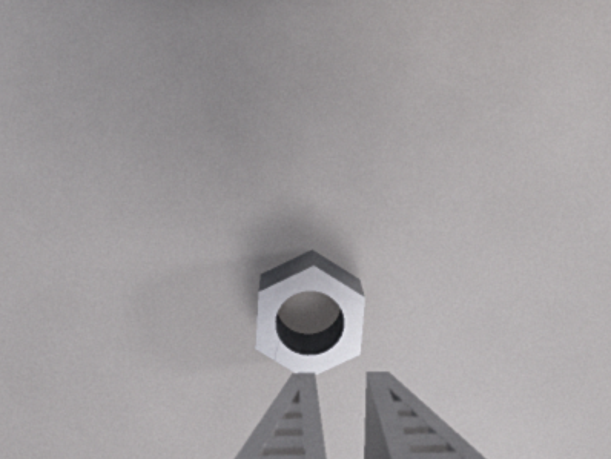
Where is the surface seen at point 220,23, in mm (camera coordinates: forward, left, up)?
(144, 15, 37)

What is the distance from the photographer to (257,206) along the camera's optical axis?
0.153 metres

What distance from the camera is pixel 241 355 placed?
0.161 m

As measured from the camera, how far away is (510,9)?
0.144m

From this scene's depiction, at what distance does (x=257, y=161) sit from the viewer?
0.151m

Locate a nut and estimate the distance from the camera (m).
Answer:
(309, 344), 0.155 m

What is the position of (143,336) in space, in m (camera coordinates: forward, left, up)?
(0.160, 0.032, -0.021)

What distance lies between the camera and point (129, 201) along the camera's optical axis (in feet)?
0.500

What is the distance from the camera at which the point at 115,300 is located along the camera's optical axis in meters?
0.158

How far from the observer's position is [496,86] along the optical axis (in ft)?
0.486

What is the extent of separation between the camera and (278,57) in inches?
5.74
